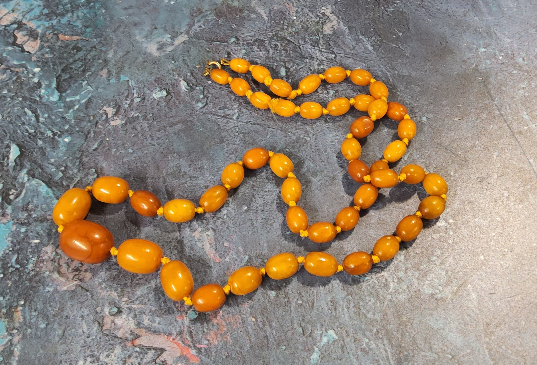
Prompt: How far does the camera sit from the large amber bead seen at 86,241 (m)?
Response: 0.265 m.

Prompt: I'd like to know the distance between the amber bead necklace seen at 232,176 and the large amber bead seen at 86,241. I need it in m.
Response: 0.073 m.

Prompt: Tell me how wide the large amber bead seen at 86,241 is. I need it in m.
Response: 0.018 m.

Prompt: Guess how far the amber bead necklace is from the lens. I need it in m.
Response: 0.286 m.

